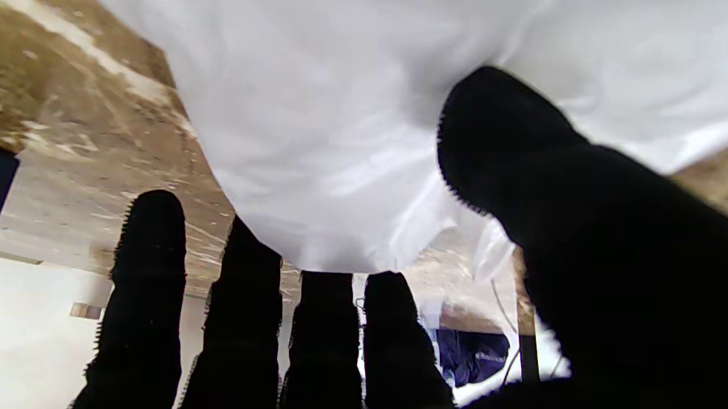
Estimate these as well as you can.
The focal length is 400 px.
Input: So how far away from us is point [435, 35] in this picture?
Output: 3.4 inches
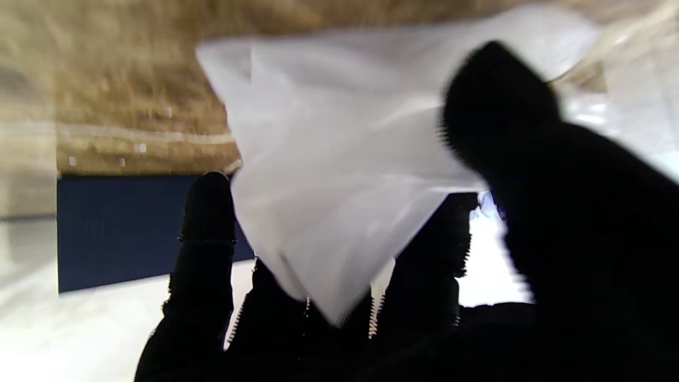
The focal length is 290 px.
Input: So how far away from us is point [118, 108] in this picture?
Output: 4.2 inches
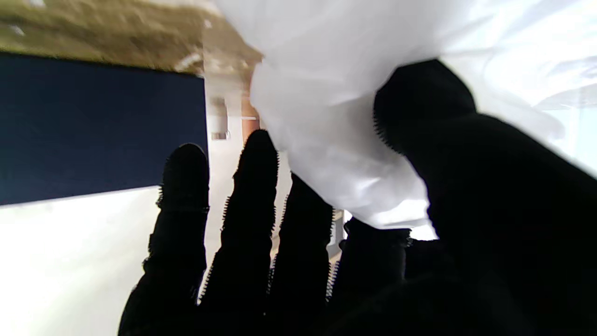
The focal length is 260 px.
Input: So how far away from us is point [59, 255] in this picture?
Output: 17.1 inches
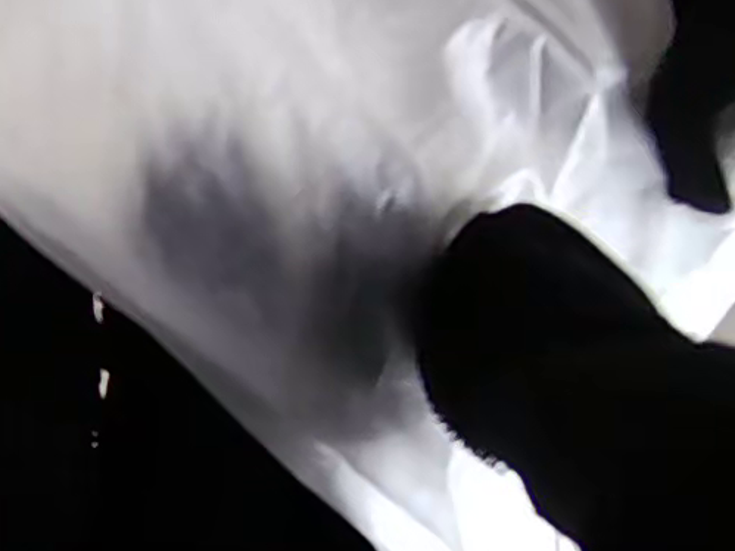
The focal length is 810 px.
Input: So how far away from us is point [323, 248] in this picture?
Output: 3.9 inches
